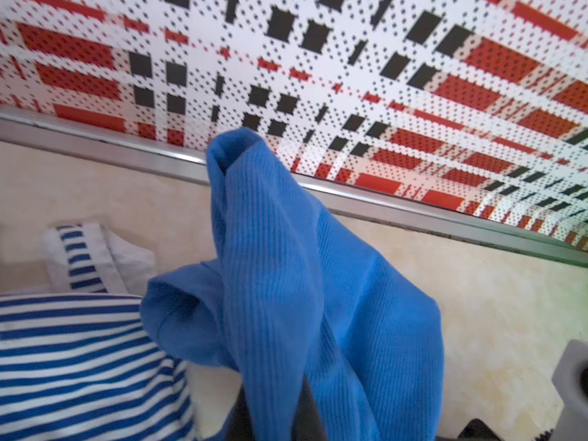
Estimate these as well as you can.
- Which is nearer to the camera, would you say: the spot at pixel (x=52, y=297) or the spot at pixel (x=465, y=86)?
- The spot at pixel (x=52, y=297).
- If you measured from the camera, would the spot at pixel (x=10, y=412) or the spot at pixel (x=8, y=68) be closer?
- The spot at pixel (x=10, y=412).
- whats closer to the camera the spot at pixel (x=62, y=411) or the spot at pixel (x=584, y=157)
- The spot at pixel (x=62, y=411).
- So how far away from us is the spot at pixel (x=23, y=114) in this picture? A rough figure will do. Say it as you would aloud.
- Twenty-six centimetres.
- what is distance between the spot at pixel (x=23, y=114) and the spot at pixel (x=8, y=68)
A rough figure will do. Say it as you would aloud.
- Four centimetres.
